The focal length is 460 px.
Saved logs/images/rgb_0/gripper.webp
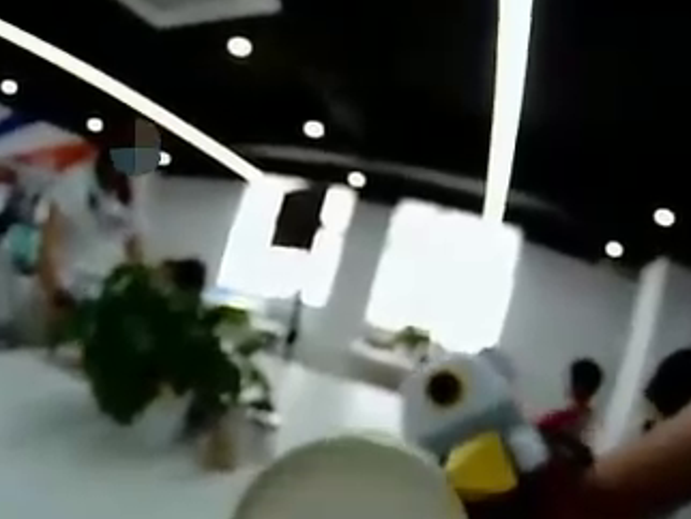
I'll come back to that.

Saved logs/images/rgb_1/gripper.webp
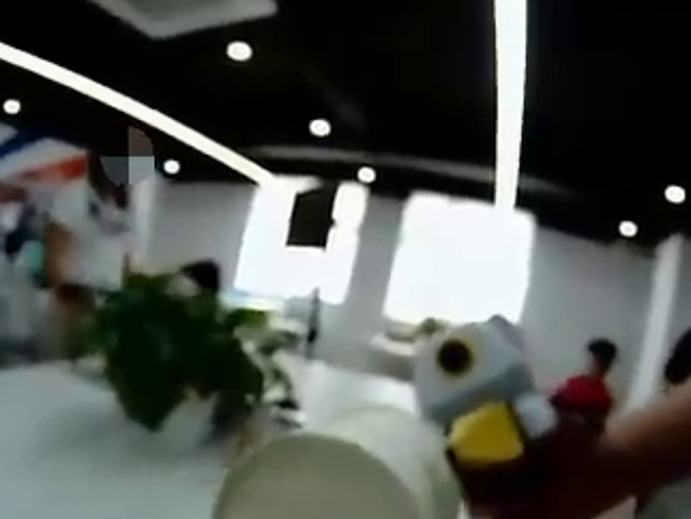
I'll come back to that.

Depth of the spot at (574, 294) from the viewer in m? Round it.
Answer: 5.1 meters
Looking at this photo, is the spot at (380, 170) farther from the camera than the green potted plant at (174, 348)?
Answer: yes
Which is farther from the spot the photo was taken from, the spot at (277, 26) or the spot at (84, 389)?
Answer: the spot at (277, 26)
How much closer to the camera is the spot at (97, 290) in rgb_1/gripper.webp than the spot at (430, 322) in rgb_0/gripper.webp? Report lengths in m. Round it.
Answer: 4.1 meters
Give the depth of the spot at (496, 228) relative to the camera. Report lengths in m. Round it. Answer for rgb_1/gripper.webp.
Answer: 5.4 meters
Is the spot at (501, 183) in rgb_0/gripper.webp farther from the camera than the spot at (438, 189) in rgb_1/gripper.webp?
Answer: no
